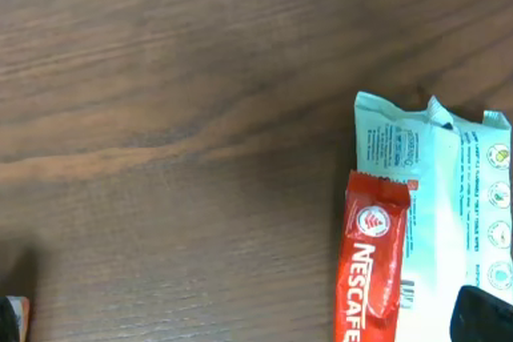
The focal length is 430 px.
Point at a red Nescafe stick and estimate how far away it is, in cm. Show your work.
Pixel: (369, 294)
Endpoints: (336, 292), (399, 297)
Size in the image = sqrt((399 - 336)^2 + (297 - 292)^2) = 63 px
Real size: about 2.8 cm
Depth = focal length * real size / size in the image = 430 * 2.8 / 63 = 19.1 cm
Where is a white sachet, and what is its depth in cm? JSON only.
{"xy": [457, 201], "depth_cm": 20.7}
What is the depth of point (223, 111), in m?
0.26
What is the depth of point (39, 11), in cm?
29.3
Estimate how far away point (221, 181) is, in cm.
25.0
